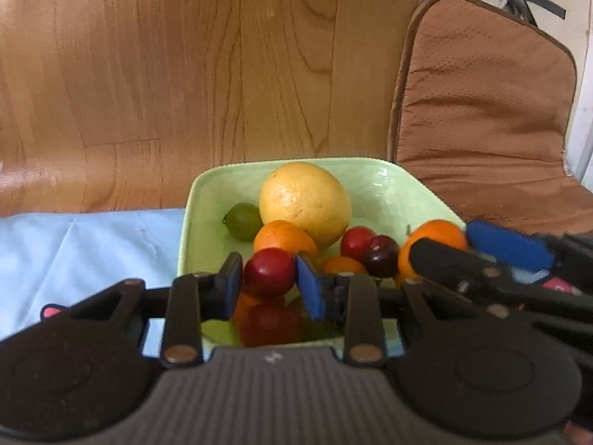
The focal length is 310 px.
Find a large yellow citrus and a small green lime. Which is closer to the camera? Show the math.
Large yellow citrus: pixel (305, 202), depth ≈ 19.5 cm
Small green lime: pixel (243, 220), depth ≈ 23.3 cm
Comparison: 19.5 < 23.3
Closer to the camera: large yellow citrus
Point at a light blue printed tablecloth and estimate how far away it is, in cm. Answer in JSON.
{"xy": [55, 247], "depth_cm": 22.6}
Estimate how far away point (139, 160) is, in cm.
31.1
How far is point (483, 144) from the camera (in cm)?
33.1
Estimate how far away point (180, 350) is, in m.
0.059
